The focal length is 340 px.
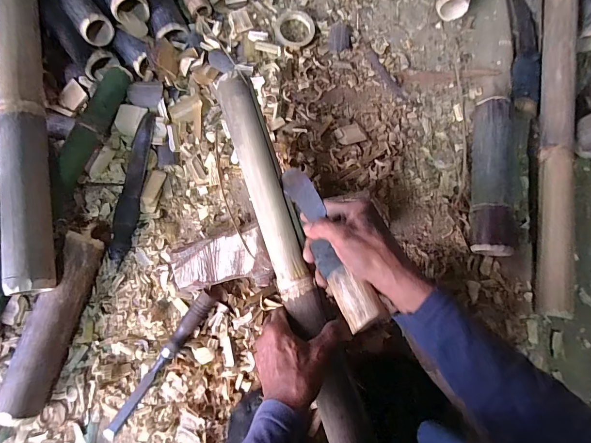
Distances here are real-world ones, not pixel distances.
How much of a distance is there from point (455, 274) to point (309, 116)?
358mm

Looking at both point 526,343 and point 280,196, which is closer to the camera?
point 280,196

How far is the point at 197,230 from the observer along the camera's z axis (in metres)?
0.56

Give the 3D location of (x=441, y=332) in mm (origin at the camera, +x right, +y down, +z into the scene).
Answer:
(136, 104, 331)

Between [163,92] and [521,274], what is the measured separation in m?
0.67

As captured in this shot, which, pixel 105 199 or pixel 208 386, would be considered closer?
pixel 208 386

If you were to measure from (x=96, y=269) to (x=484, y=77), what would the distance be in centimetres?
73.6

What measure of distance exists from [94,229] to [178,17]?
0.40m

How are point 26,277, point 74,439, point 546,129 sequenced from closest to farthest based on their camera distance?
point 26,277
point 74,439
point 546,129

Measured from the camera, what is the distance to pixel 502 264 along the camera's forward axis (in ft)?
1.81

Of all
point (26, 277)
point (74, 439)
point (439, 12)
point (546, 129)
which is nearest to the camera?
point (26, 277)

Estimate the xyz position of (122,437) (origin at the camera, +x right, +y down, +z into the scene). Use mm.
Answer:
(-247, 307, 491)

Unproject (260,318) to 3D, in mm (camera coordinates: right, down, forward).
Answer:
(-54, 144, 517)

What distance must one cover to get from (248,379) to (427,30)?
0.69m

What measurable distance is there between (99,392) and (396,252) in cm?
46.9

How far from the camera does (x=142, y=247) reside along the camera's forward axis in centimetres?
55.0

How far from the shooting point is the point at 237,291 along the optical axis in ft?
1.77

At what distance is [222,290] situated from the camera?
21.15 inches

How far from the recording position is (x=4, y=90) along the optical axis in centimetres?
46.5

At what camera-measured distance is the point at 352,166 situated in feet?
1.87

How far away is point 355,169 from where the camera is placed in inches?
22.45

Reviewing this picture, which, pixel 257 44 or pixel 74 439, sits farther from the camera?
pixel 257 44

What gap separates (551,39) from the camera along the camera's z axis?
579mm
